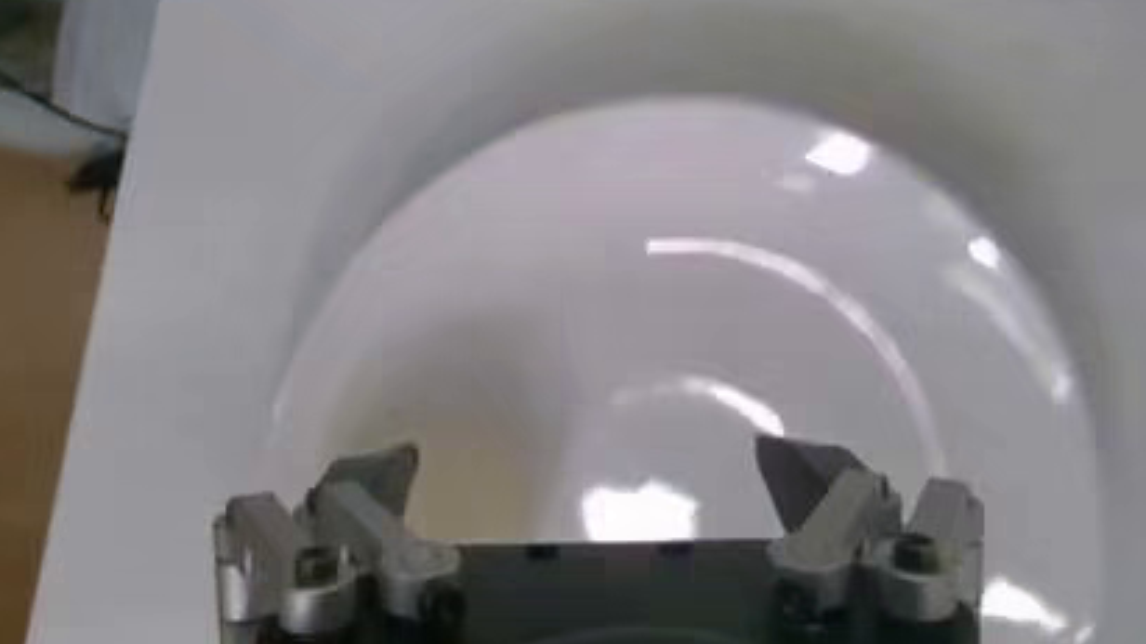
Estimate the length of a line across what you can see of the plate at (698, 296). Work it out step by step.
Physical span: about 28.9 cm
Opposite edges: (368, 245), (1093, 494)
Apparent span = sqrt((1093 - 368)^2 + (494 - 245)^2) = 767 px
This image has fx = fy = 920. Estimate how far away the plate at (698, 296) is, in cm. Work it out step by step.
Depth = focal length * physical span / apparent span = 920 * 28.9 / 767 = 34.7 cm
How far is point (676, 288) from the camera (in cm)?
36.0
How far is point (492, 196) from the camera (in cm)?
34.3
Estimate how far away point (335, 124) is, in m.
0.365
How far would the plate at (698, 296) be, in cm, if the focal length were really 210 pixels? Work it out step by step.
Depth = focal length * physical span / apparent span = 210 * 28.9 / 767 = 7.9 cm
